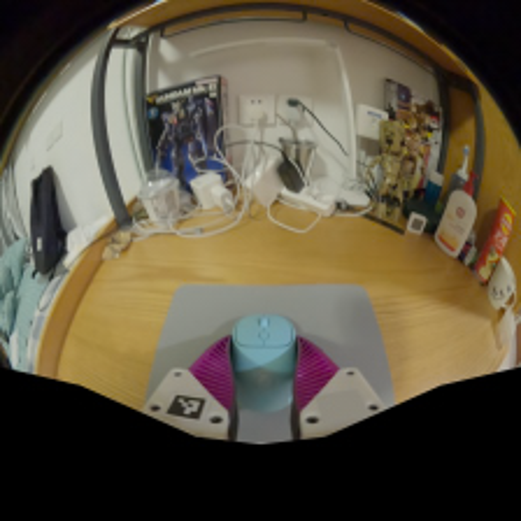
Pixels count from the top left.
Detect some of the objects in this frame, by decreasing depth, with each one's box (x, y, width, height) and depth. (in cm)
1. white power adapter: [191, 172, 44, 40]; 40.9 cm
2. white power adapter: [244, 158, 40, 49]; 38.7 cm
3. white power strip: [279, 188, 56, 28]; 37.2 cm
4. gold robot figure: [365, 121, 51, 100]; 35.4 cm
5. clear plastic container: [137, 170, 42, 53]; 35.0 cm
6. small white cube: [407, 212, 21, 23]; 34.9 cm
7. Gundam model box: [147, 77, 83, 114]; 34.8 cm
8. gray mouse pad: [147, 284, 248, 158]; 22.5 cm

